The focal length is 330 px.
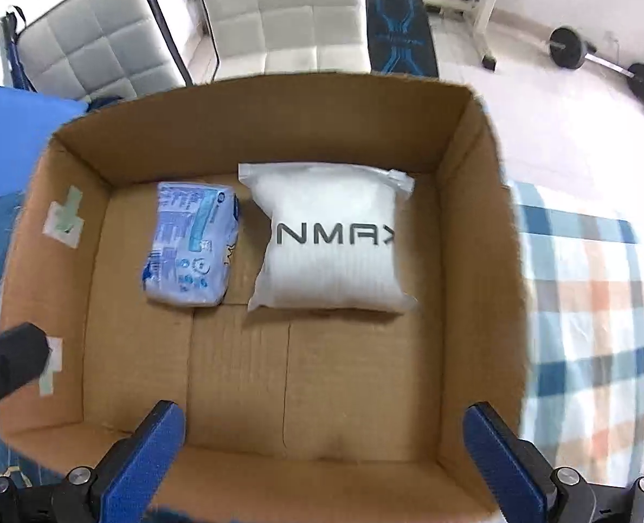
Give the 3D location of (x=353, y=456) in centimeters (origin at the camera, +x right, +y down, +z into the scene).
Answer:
(2.2, 13.6, 20.7)

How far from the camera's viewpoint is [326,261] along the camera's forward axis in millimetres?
194

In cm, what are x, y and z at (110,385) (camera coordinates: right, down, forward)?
(-18.1, 9.8, 22.8)

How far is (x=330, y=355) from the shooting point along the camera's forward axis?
231 mm

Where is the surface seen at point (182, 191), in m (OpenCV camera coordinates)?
(-0.102, -0.055, 0.230)

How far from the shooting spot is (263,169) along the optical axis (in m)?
0.228

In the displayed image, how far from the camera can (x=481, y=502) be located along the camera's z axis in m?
0.123

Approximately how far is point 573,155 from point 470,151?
140.5 cm

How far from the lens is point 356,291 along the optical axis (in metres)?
0.199

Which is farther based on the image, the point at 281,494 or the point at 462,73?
the point at 462,73

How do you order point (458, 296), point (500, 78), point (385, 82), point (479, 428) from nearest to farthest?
1. point (479, 428)
2. point (385, 82)
3. point (458, 296)
4. point (500, 78)

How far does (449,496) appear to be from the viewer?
13.7 cm

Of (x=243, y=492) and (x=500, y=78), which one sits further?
(x=500, y=78)

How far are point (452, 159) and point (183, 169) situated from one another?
0.714 feet

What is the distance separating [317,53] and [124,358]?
2.610ft

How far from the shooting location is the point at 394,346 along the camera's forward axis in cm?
23.0

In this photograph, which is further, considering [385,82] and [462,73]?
[462,73]

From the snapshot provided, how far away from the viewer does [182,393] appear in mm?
225

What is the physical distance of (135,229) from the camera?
26.8 cm

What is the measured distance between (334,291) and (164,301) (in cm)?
12.8

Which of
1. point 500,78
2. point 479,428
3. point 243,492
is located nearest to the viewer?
point 479,428

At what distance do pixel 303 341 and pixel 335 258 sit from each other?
0.243 feet

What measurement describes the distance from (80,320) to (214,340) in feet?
0.441
